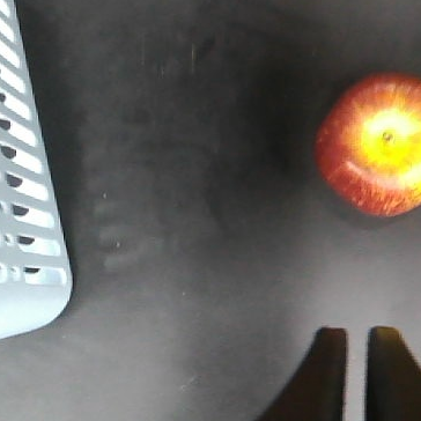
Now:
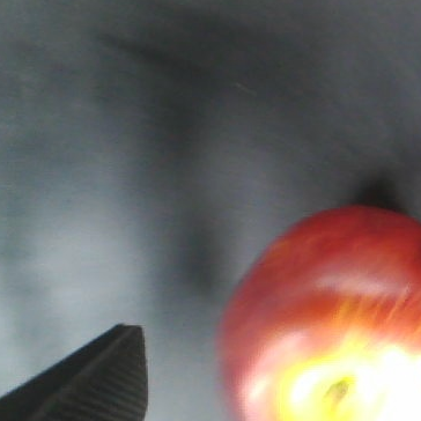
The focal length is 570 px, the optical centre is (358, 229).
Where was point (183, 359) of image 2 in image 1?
[264, 222]
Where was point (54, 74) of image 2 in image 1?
[204, 48]
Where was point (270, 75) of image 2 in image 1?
[330, 50]
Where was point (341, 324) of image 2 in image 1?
[390, 108]
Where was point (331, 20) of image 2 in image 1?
[365, 23]
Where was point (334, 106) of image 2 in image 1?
[367, 67]
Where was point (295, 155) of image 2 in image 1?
[343, 93]
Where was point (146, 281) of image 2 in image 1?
[245, 170]
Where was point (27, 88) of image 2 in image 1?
[186, 55]
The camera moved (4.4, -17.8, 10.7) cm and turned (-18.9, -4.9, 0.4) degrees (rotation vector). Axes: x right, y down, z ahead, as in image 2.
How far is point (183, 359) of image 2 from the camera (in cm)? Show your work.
Same point in image 1: (264, 222)
Lens distortion: small
With the camera's turn undone = (264, 222) rotated by (18.9, 4.9, -0.4) degrees = (309, 28)
Shift in y = 28 − 359 = -331 px
Pixels from centre = 28 − 229 = -201 px
Depth = (focal length × move down − pixels from centre × move ahead) / shift = (570 × (-17.8) − (-201) × 10.7) / (-331) = (-10146 − (-2150.7)) / (-331) = -7995.3 / (-331) = 24.2 cm
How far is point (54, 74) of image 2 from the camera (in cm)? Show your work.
Same point in image 1: (204, 48)
Lens distortion: small
With the camera's turn undone = (204, 48) rotated by (18.9, 4.9, -0.4) degrees = (230, -185)
Shift in y = -185 − 74 = -259 px
Pixels from centre = -185 − 229 = -414 px
Depth = (focal length × move down − pixels from centre × move ahead) / shift = (570 × (-17.8) − (-414) × 10.7) / (-259) = (-10146 − (-4429.8)) / (-259) = -5716.2 / (-259) = 22.1 cm
